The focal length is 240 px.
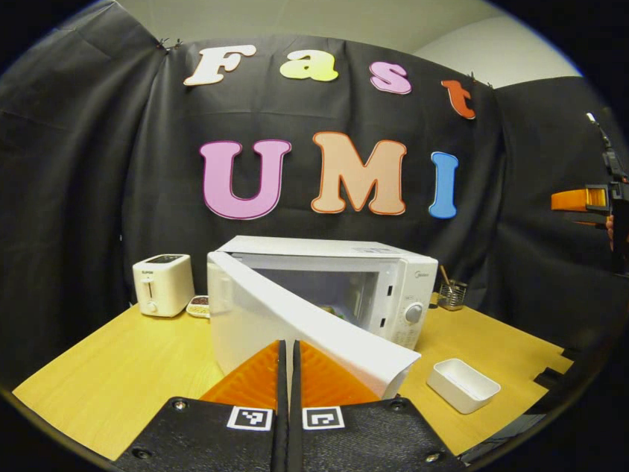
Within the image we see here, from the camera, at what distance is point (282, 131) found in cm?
69.9

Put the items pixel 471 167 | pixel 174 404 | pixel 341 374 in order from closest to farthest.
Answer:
pixel 174 404 < pixel 341 374 < pixel 471 167

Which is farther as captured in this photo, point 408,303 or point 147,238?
point 147,238

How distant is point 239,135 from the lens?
68.6cm

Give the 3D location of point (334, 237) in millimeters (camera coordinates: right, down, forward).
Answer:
(63, 5, 752)

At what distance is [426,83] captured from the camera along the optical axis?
2.394 ft

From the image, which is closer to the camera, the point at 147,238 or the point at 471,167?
the point at 147,238

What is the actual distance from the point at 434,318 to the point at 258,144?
0.816 metres

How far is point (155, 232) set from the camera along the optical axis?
679 mm

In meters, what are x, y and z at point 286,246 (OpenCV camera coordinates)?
(-0.056, 0.024, 0.475)

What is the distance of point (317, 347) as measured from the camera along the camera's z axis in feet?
0.414

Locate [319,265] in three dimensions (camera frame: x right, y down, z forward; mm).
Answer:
(9, 57, 411)

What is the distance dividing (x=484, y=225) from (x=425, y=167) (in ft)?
1.398

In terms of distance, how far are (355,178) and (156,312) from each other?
2.415 feet

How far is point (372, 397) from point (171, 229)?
2.610ft

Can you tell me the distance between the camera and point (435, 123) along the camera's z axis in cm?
75.5

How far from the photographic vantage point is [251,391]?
82mm

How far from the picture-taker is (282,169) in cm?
70.3

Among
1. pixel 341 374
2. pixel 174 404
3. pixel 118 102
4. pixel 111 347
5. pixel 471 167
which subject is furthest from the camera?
pixel 471 167

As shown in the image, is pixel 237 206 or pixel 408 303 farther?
pixel 237 206

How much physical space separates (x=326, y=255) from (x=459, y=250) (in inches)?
28.32

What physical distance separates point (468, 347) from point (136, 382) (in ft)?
2.279

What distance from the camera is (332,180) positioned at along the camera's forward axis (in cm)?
71.7
